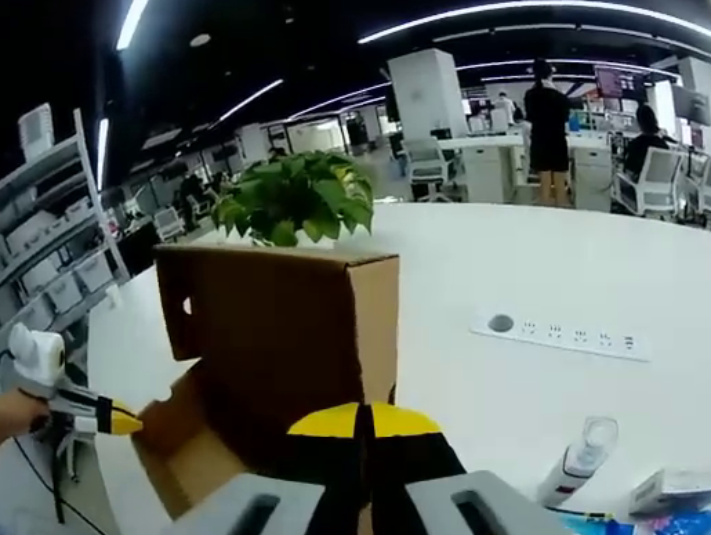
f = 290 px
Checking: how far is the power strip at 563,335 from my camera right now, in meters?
about 0.328 m
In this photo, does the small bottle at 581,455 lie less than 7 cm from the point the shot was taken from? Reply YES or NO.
NO
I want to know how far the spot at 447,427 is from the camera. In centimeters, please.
about 27.1 cm
